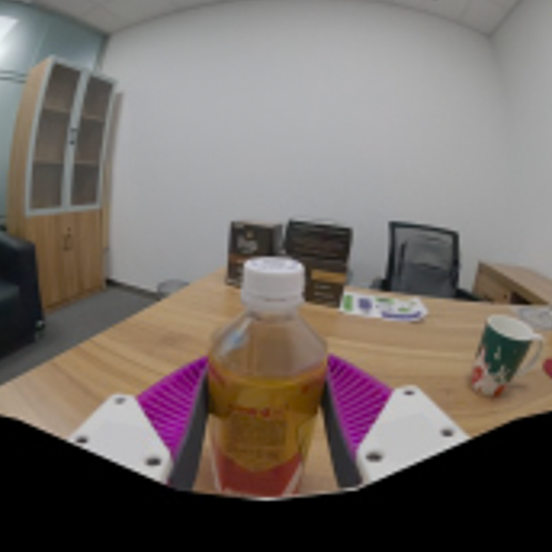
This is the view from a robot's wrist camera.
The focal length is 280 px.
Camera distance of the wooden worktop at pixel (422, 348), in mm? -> 416 mm.
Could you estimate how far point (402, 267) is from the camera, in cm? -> 125 cm.
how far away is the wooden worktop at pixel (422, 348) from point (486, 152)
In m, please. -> 1.76 m.
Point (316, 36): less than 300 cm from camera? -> Yes.
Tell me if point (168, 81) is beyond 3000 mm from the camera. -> No.
